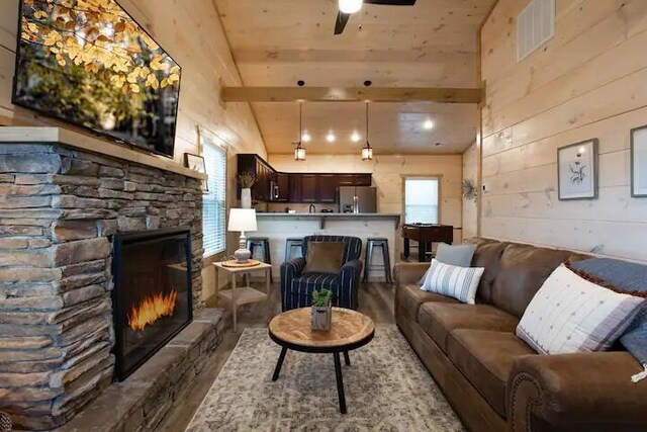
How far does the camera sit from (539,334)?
5.78 ft

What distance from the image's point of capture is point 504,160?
3.77 m

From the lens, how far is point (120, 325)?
1.91 m

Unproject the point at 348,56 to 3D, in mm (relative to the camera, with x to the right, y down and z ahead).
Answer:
(372, -2397, 5281)

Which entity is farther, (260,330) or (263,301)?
(263,301)

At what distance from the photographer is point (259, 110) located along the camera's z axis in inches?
270

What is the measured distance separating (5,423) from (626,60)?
3.59 m

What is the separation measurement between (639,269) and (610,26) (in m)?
1.62

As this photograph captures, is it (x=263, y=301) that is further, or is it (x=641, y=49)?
(x=263, y=301)

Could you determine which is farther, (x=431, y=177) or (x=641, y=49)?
(x=431, y=177)

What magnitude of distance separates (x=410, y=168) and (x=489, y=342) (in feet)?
24.6

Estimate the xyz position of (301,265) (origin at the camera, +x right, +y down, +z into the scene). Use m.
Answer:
(-0.26, 0.58, 4.13)

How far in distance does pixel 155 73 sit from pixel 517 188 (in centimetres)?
337

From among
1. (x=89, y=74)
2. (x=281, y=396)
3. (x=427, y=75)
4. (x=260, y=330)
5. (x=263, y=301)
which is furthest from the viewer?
(x=427, y=75)

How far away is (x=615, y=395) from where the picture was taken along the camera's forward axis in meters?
1.16

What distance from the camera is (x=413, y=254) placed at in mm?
8523

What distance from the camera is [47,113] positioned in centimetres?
163

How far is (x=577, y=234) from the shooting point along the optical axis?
8.55ft

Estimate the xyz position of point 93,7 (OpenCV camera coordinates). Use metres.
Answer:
(-1.18, -1.07, 1.81)

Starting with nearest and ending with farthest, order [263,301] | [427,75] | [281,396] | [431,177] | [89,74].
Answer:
1. [89,74]
2. [281,396]
3. [263,301]
4. [427,75]
5. [431,177]

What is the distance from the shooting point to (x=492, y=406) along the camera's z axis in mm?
1564

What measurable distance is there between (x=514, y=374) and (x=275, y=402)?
1.42 metres

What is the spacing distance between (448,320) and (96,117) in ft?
7.91
